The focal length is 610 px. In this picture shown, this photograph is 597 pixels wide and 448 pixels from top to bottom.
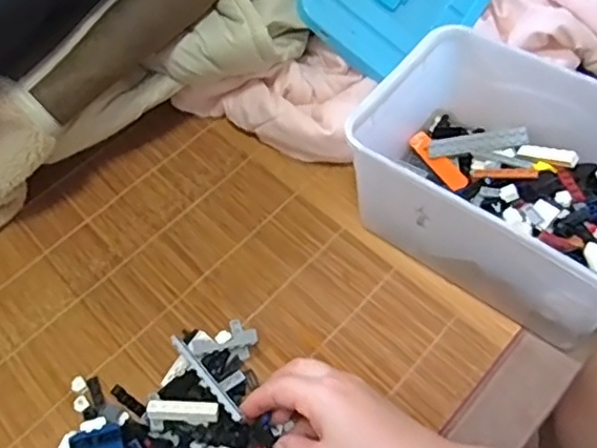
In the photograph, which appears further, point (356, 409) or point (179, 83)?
point (179, 83)

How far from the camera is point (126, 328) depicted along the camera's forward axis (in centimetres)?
48.1

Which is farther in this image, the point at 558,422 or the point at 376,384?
the point at 558,422

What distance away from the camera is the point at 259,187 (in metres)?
0.54

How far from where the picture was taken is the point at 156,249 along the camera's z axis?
1.690 ft

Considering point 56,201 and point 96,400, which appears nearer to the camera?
point 96,400

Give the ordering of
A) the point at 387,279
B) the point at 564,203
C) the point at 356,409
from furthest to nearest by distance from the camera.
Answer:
the point at 387,279, the point at 564,203, the point at 356,409

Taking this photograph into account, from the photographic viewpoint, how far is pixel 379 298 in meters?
0.47

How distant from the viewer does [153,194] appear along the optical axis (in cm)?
54.6

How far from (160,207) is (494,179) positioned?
0.927 ft

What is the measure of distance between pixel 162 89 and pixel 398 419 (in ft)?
1.08

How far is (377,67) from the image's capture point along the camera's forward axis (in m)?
0.53

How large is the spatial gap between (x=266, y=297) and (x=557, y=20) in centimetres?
35.6

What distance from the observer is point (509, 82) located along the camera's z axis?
467 millimetres

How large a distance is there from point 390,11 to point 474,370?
320 millimetres

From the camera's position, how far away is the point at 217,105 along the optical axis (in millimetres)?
577

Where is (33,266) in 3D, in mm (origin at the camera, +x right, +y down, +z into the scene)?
(-226, 35, 516)

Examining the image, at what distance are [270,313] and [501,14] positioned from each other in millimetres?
360

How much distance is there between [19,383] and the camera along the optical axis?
0.46 metres

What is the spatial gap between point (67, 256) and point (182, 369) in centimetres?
15.5

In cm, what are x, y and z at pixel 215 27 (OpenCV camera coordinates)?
(-6.9, -16.3, 49.0)

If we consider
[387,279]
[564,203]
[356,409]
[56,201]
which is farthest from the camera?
[56,201]

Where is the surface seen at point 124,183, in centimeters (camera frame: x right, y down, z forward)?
(-16.1, -3.8, 55.5)
